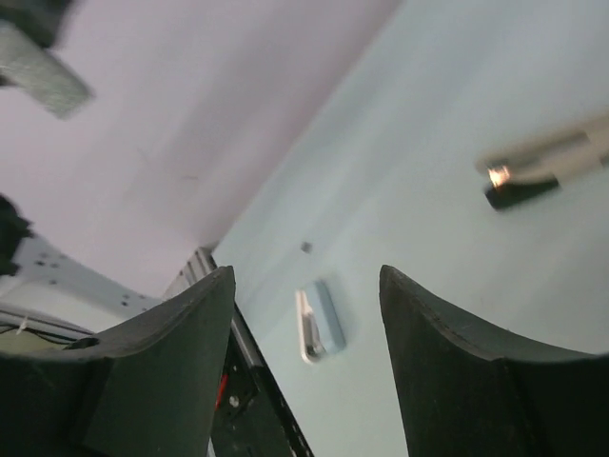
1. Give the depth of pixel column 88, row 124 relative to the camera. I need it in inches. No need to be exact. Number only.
25
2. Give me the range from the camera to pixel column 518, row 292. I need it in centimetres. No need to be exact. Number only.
35
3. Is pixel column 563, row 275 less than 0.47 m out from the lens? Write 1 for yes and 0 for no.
1
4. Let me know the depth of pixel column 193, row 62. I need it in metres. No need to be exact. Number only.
0.67
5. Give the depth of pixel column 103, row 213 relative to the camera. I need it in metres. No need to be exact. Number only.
0.72
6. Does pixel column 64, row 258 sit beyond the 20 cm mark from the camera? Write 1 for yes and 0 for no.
1
